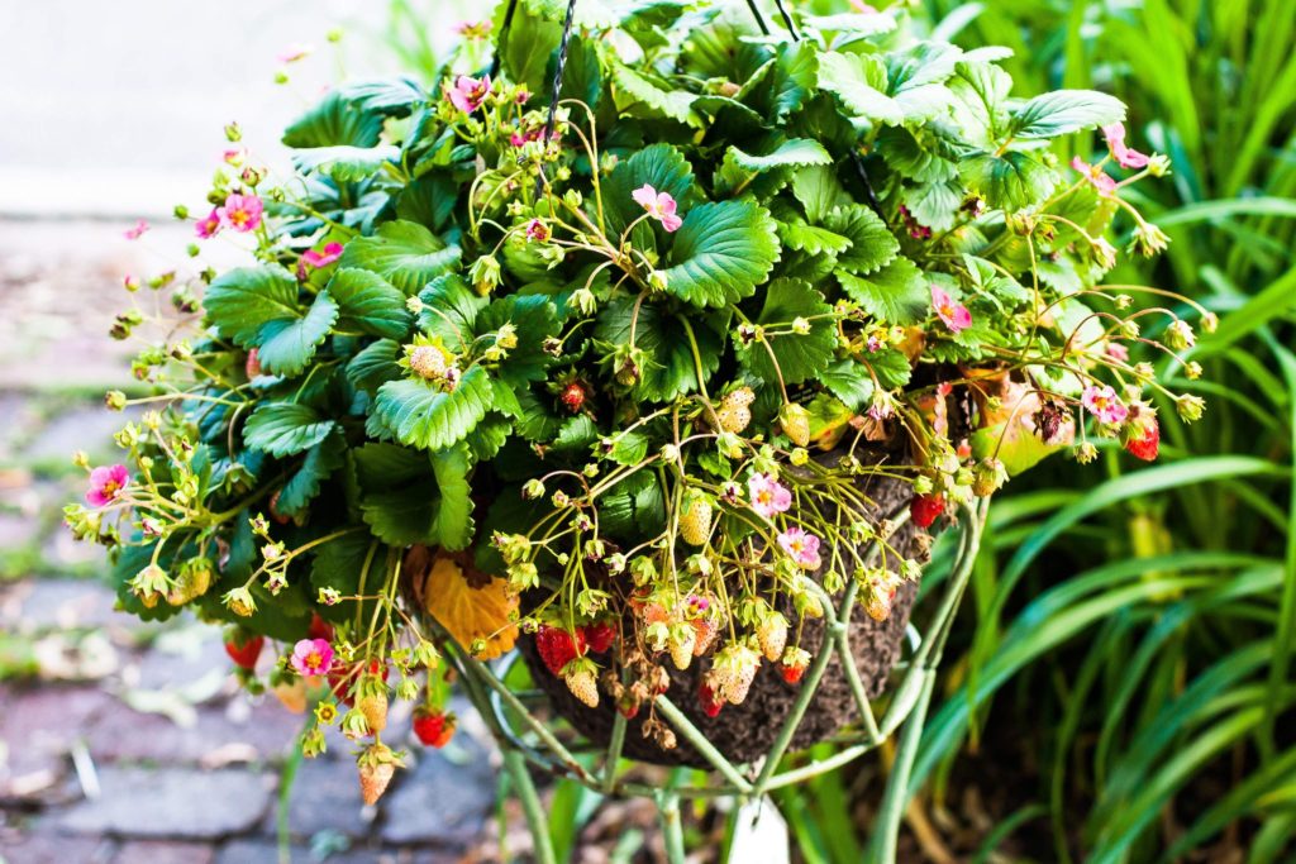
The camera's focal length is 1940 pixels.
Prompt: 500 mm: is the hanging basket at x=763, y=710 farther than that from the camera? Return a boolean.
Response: true

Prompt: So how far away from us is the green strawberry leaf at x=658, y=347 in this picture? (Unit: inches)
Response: About 40.8 in from the camera.

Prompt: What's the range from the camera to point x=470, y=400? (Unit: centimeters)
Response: 98.9 cm or so.

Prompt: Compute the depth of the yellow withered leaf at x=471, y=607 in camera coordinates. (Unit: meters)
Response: That's 1.072 m.

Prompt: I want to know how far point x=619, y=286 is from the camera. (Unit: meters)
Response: Close to 1.053 m.

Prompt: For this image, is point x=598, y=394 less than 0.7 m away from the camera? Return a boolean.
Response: false

